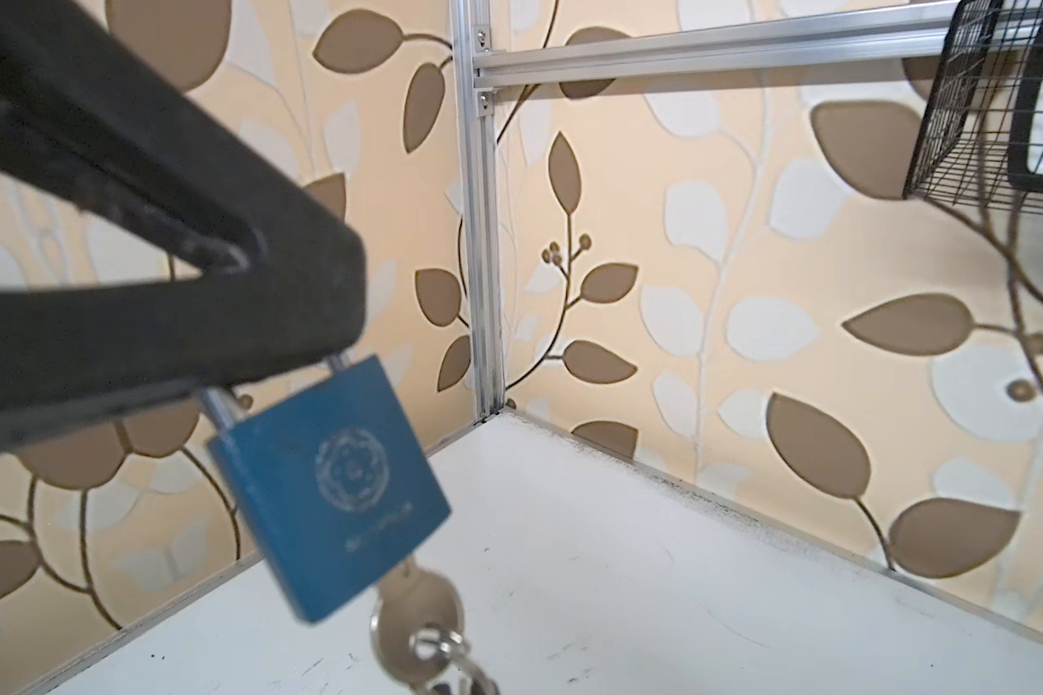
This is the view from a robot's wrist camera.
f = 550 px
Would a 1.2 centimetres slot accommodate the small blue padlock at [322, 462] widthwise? No.
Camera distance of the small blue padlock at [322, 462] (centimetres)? Depth: 6.7 centimetres.
